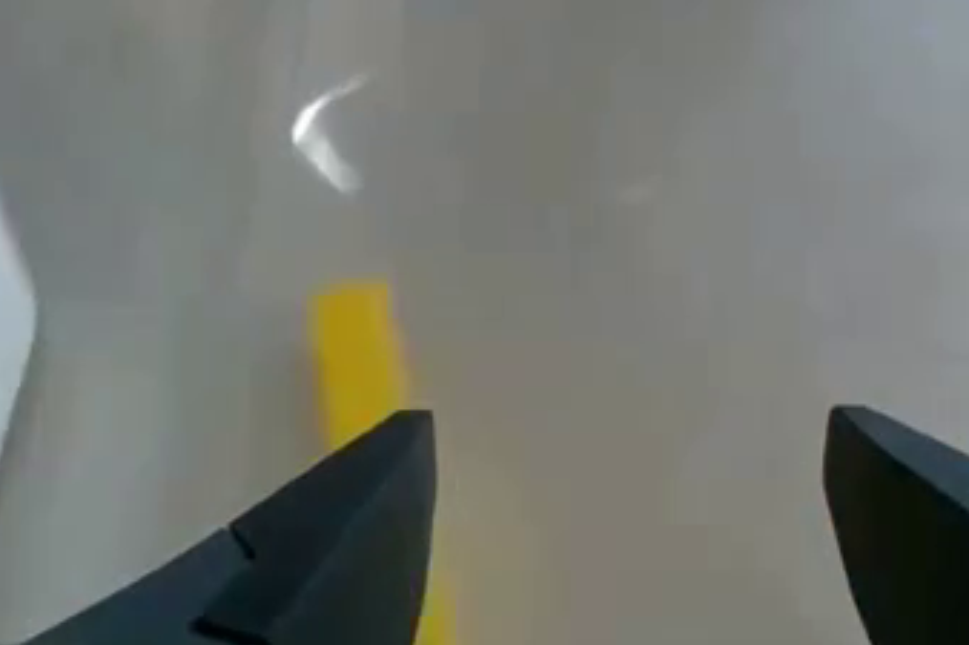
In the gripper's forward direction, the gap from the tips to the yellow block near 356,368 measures 6.4cm.
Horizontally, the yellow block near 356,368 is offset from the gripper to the left.
